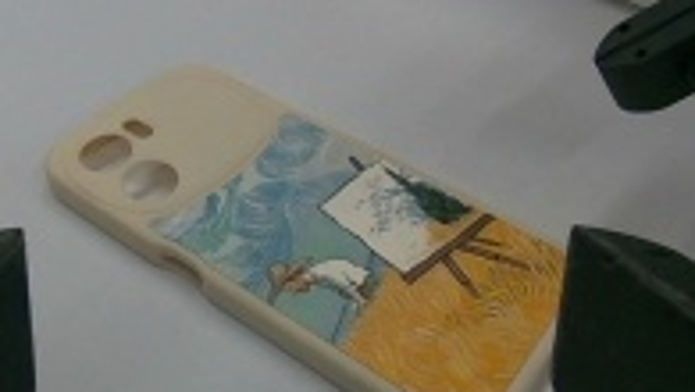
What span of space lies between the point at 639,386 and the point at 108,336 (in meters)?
0.161

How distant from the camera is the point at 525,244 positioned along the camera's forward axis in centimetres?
24.8

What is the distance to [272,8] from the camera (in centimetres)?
35.1

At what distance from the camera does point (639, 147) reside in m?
0.303

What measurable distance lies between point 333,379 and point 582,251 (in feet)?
0.403

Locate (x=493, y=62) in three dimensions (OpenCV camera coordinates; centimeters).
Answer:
(5.9, -5.5, 33.4)

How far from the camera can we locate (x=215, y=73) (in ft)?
0.966

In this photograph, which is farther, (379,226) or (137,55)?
(137,55)

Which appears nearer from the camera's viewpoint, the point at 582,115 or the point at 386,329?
the point at 386,329

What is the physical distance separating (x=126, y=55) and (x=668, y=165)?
0.212m

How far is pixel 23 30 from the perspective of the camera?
32.1 centimetres

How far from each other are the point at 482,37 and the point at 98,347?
0.218 metres

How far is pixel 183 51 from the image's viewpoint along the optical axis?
32.0 cm

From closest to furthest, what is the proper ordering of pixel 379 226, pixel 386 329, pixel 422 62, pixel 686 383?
pixel 686 383
pixel 386 329
pixel 379 226
pixel 422 62

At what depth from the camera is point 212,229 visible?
237 millimetres

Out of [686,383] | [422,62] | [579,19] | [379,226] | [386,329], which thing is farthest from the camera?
[579,19]

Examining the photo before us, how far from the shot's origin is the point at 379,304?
0.224 m

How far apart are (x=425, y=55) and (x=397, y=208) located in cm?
10.5

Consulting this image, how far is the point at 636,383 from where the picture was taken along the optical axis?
0.301ft

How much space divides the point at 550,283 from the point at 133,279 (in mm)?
125

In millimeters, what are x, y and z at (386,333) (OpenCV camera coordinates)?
(10, 38, 217)

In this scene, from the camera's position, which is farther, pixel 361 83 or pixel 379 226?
pixel 361 83

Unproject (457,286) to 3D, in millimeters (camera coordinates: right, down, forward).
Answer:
(31, 27, 232)
